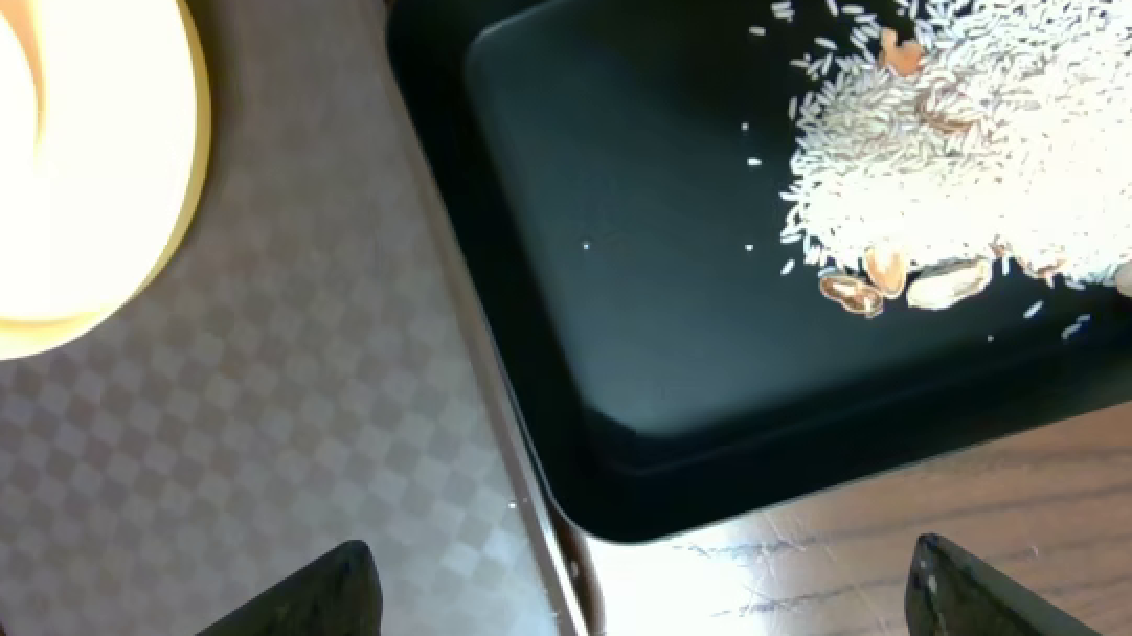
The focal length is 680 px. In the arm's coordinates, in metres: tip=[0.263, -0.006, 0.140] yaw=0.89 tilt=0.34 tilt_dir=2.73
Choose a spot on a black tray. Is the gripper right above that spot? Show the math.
Black tray: pixel (716, 396)
Going straight down, the gripper lands at: (671, 405)
Error right in the picture ≈ 0.016 m
Error up in the picture ≈ 0.004 m
Picture right, in the arm's axes = (cos(yaw), sin(yaw)) = (cos(0.89), sin(0.89)) = (0.629, 0.777)
Picture up, in the arm's axes = (-sin(yaw), cos(yaw)) = (-0.777, 0.629)
Move = error right × picture right + error up × picture up = 0.016 × (0.629, 0.777) + 0.004 × (-0.777, 0.629) = (0.007, 0.015) m
Target = tip + move = (0.263, -0.006) + (0.007, 0.015) = (0.270, 0.009) m
Length of the move = √(0.007² + 0.015²) = 0.017 m
Lined up (within 0.02 m)? 0.017 < 0.02, so yes
